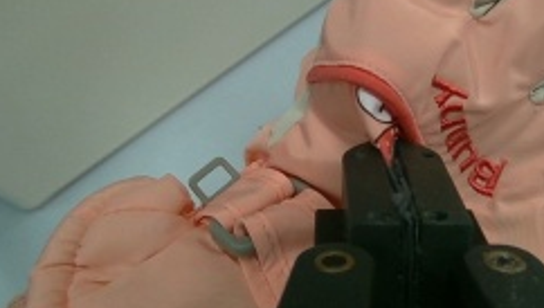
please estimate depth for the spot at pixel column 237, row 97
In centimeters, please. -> 23.8
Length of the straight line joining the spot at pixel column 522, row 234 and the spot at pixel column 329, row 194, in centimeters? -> 4.9
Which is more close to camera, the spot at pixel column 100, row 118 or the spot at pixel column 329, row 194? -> spot at pixel column 329, row 194
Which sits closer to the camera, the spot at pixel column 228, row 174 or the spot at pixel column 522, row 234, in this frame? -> spot at pixel column 522, row 234
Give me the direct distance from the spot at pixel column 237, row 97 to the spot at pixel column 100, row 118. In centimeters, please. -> 6.0
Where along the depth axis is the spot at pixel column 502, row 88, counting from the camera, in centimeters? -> 10.7
